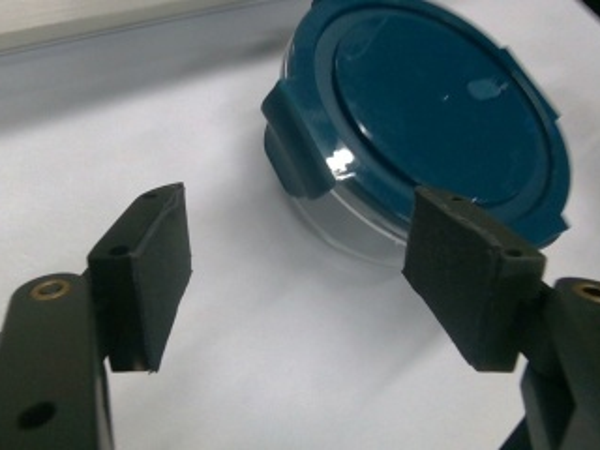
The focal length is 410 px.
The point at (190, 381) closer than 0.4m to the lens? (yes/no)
Yes
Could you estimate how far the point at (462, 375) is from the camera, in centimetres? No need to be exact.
21cm
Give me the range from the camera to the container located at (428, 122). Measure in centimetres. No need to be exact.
18cm
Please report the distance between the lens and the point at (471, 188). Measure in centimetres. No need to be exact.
17cm
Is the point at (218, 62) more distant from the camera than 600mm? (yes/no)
No
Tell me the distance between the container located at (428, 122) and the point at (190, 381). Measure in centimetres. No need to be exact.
15cm
